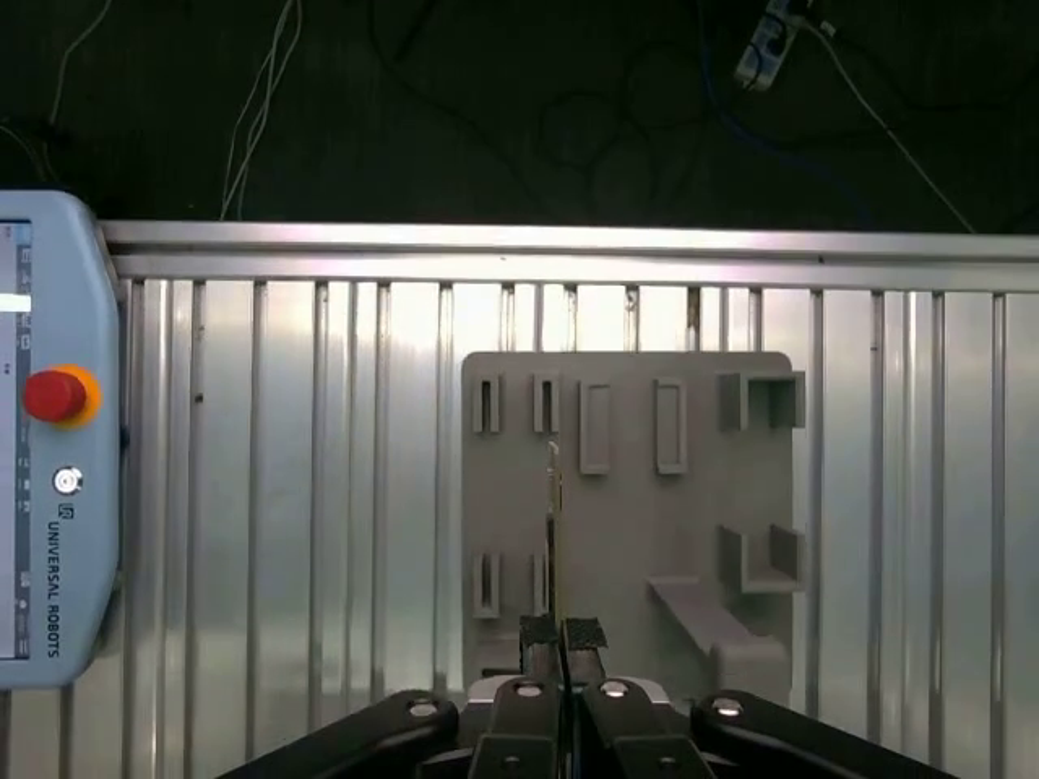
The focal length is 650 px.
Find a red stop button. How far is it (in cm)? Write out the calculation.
Location: (56, 393)
Edge pixels: (55, 370), (55, 421)
Size in the image = 421 − 370 = 51 px
Real size ≈ 2.8 cm
Depth = focal length × real size / size in the image = 650 × 2.8 / 51 = 35.7 cm
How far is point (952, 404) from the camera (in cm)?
41.2
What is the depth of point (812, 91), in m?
1.26
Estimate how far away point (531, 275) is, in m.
0.41
